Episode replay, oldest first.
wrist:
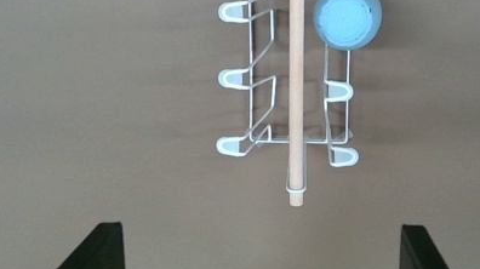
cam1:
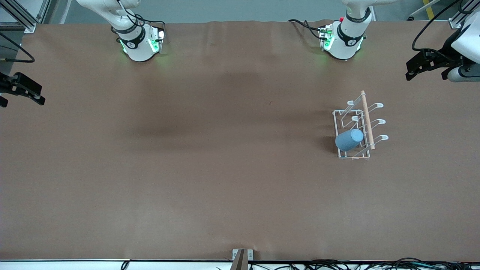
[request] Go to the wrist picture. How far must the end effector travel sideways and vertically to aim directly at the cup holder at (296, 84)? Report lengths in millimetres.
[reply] 15 to the right and 28 up
